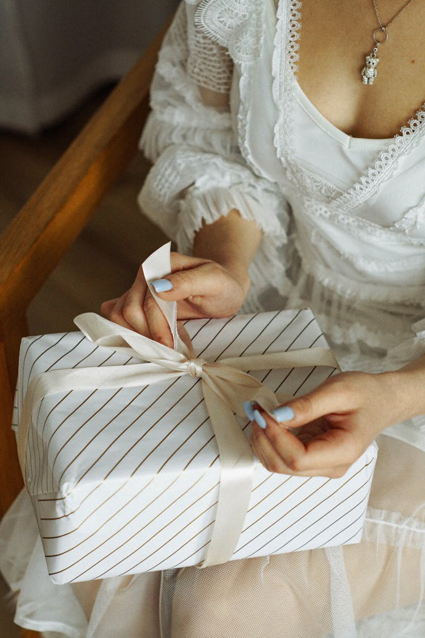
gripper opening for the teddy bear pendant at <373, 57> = 0.4 inches
